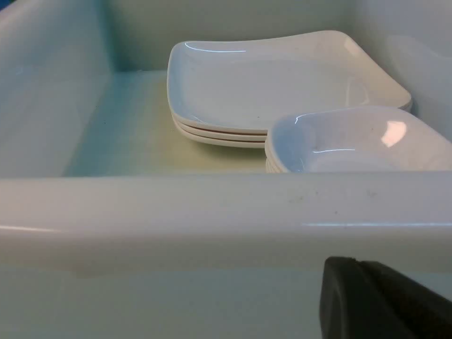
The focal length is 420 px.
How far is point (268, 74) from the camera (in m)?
0.505
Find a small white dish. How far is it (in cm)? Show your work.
Location: (241, 83)
Edge pixels: (167, 92), (388, 75)
Apparent size = sqrt((388 - 167)**2 + (92 - 75)**2) = 222 px
True size ~ 23.5 cm
Distance from the camera = focal length * true size / apparent size = 420 * 23.5 / 222 = 44.5 cm
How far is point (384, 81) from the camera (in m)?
0.450
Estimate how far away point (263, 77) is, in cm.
49.9
